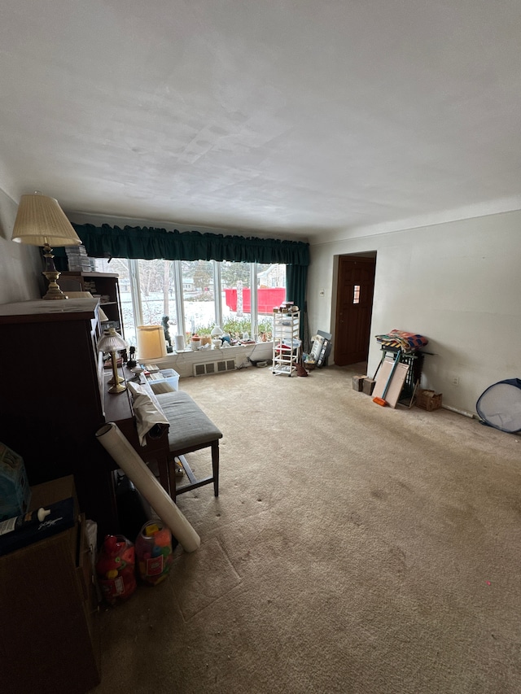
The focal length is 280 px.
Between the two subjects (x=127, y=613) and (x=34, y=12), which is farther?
(x=127, y=613)

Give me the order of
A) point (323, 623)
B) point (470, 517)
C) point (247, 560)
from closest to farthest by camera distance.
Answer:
point (323, 623)
point (247, 560)
point (470, 517)

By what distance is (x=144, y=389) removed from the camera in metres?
1.93

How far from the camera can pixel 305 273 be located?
528 centimetres

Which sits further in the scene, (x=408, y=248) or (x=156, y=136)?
(x=408, y=248)

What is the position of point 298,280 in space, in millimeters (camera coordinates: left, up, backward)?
(-696, 1228, -5238)

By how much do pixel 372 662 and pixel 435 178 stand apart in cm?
292

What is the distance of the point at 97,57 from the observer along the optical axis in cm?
101

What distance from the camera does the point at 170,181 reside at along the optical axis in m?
2.30

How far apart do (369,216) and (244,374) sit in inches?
114

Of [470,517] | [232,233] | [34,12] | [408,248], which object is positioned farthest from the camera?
[232,233]

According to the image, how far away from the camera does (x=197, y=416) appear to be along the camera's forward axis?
2.04 metres

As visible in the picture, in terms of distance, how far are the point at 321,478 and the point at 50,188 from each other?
3357 mm

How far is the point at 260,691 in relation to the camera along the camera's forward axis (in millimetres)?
1057

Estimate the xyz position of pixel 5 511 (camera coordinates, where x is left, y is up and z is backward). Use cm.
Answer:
(92, -59, -103)

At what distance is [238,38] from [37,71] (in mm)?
784

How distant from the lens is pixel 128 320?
4.11 m

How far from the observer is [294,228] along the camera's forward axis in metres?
4.29

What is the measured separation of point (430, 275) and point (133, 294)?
12.9ft

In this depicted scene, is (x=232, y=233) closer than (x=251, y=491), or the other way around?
(x=251, y=491)

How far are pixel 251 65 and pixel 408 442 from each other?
295 centimetres

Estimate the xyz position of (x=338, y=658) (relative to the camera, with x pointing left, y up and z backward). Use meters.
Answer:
(-0.31, -1.26, -1.15)

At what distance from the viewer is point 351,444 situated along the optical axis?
2689 mm
